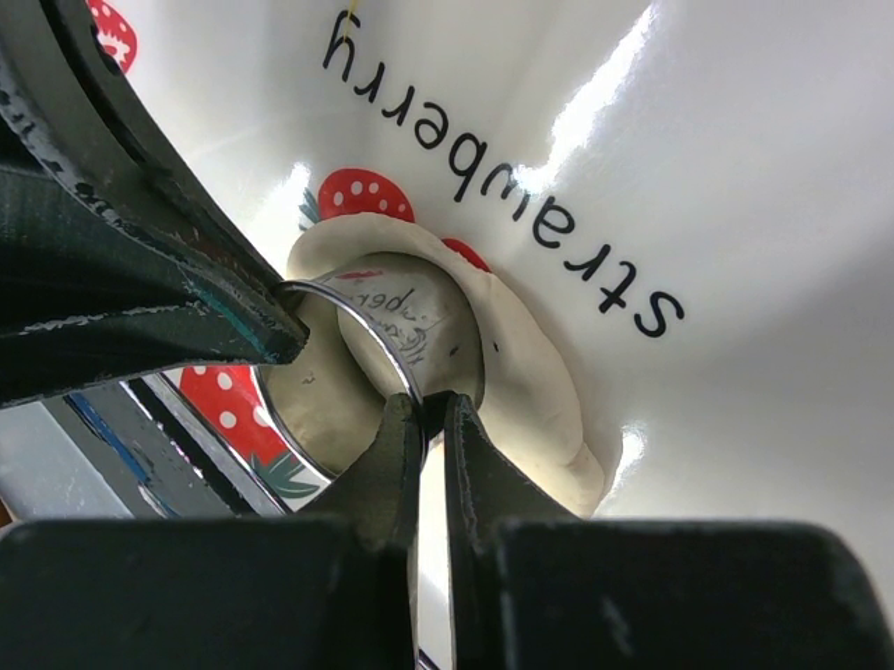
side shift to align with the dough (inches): right: 1
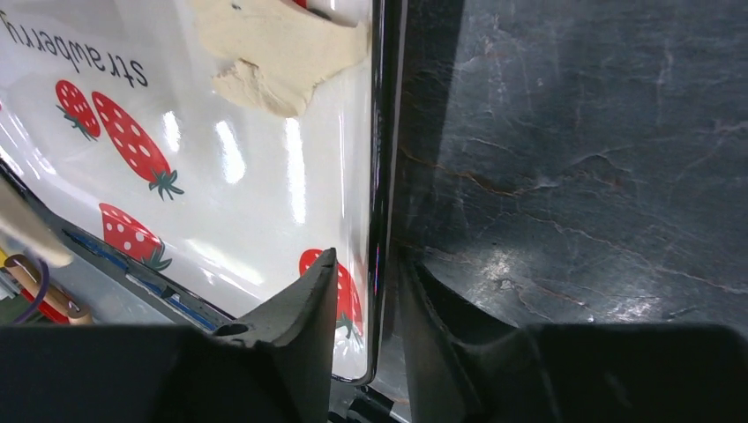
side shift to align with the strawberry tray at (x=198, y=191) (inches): left: 3
